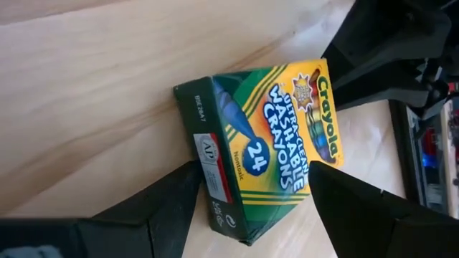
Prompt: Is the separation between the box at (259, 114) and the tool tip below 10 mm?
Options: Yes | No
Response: No

